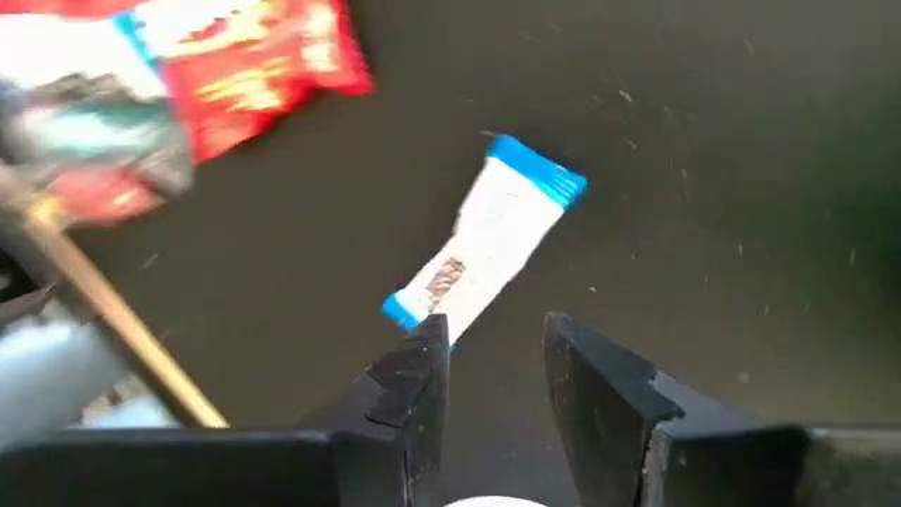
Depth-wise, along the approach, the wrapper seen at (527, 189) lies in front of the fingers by 6.7 cm.
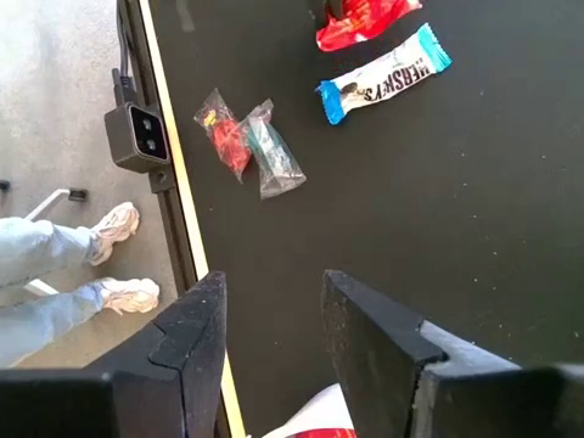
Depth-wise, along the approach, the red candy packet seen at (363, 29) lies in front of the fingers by 21.0 cm.
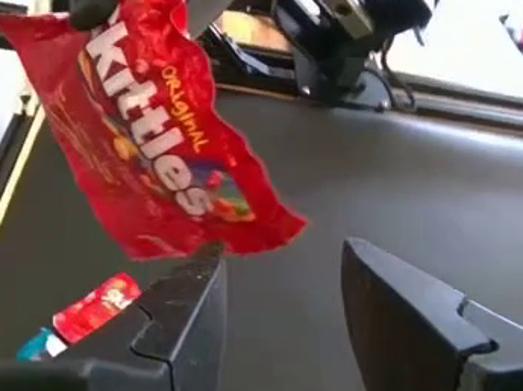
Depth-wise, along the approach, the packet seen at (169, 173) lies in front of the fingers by 0.7 cm.
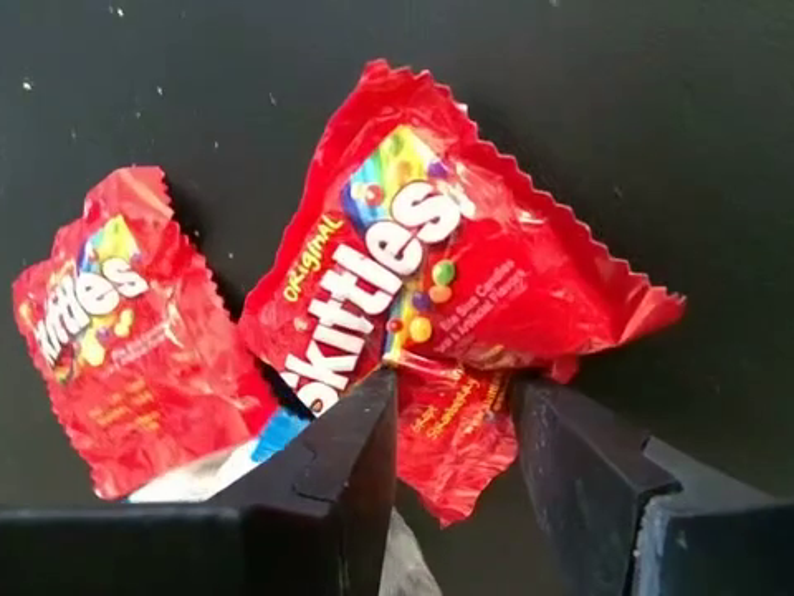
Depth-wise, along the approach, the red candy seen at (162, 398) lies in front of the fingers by 2.6 cm.
